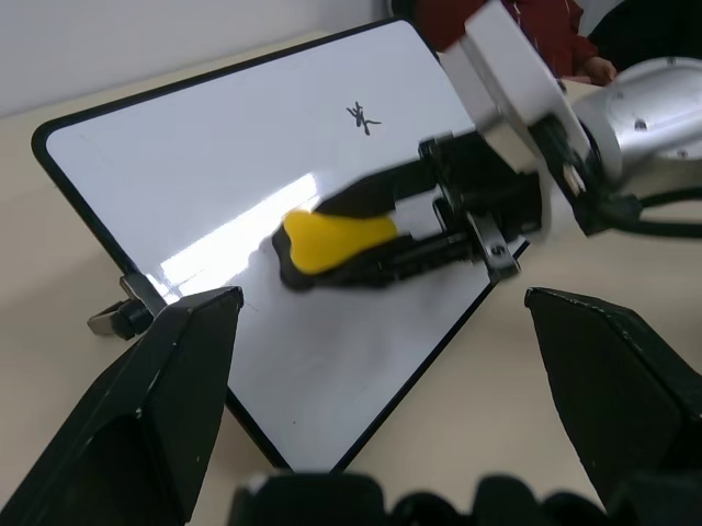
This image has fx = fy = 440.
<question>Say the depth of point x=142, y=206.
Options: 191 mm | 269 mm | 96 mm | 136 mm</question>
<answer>191 mm</answer>
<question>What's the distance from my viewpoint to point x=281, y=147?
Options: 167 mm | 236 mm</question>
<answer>236 mm</answer>
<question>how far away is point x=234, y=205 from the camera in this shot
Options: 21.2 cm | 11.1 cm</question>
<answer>21.2 cm</answer>
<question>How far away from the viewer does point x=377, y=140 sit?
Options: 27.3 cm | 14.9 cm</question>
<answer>27.3 cm</answer>
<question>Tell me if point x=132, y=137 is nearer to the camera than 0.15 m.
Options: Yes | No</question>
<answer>No</answer>
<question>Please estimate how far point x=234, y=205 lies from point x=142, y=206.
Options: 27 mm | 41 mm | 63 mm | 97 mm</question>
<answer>41 mm</answer>
